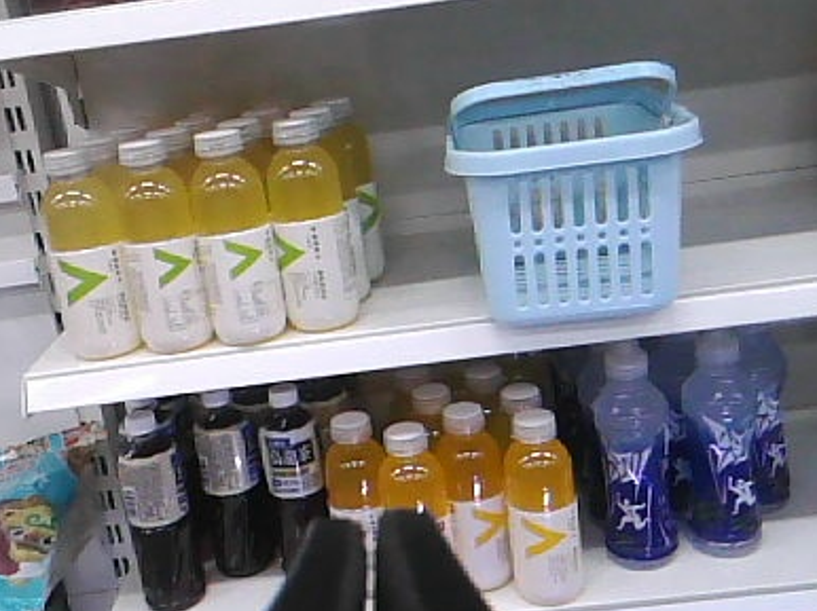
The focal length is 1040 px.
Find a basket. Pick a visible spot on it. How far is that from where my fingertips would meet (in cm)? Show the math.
Where the fingertips would meet: at (365, 588), depth ~ 12.0 cm
Basket: at (576, 218), depth ~ 81.3 cm
Ahead = object depth - fingertip depth = 81.3 - 12.0 = 69.3 cm
Right of the fingertips ~ 16.6 cm
Down from the fingertips ~ -11.5 cm
Straight-line distance = sqrt(ahead**2 + right**2 + down**2) = sqrt(69.3**2 + 16.6**2 + (-11.5)**2) = 72.2 cm
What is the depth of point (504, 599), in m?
1.002
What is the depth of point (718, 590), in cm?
97.9
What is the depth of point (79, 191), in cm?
82.3
